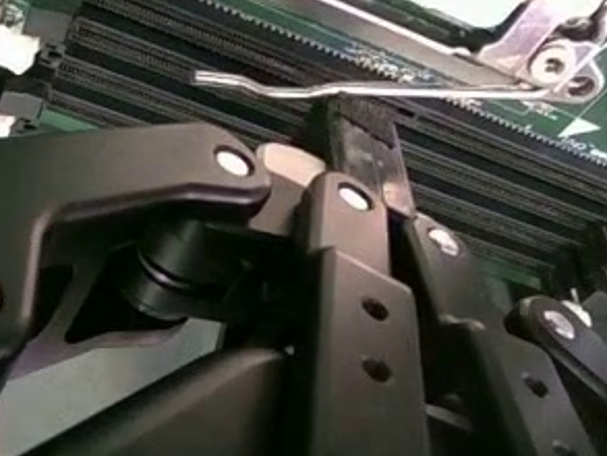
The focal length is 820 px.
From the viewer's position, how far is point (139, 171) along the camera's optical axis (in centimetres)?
10.0

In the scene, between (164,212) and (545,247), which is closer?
(164,212)

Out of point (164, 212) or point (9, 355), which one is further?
point (164, 212)

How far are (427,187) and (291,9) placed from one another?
5.7 centimetres

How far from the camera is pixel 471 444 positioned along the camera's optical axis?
0.302ft

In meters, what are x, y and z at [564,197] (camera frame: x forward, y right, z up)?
(0.191, 0.060, 0.007)

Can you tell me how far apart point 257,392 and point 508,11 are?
0.09 metres

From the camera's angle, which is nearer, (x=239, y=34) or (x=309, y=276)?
(x=309, y=276)

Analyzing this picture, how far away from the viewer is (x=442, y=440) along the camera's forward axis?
92 millimetres

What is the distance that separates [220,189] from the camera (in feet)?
0.35

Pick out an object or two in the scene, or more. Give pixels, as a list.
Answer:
- thin wire lever (293, 92)

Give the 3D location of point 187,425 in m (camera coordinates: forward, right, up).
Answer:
(0.076, -0.011, -0.018)

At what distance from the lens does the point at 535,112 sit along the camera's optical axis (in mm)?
175

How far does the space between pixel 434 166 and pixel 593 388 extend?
0.08 meters

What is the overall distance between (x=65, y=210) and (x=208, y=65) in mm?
82

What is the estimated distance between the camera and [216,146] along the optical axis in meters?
0.11

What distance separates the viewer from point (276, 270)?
11.4cm

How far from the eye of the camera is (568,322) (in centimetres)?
12.2
